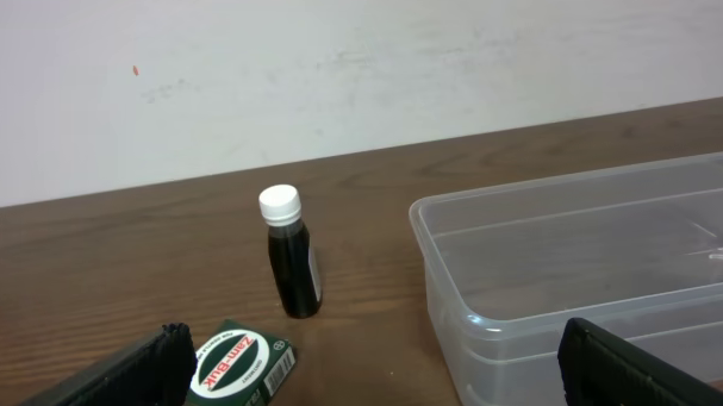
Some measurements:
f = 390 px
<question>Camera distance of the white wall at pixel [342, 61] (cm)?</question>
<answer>Approximately 55.9 centimetres.</answer>
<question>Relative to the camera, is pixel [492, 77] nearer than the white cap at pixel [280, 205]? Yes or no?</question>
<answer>no</answer>
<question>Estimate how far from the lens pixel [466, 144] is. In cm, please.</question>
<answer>62.0 centimetres or so.</answer>
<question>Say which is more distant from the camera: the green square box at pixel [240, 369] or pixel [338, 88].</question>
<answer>The farther one is pixel [338, 88].</answer>
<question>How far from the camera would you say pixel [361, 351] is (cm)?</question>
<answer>About 30.9 centimetres from the camera.</answer>
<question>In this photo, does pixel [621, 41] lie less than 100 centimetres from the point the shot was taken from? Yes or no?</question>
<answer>yes</answer>
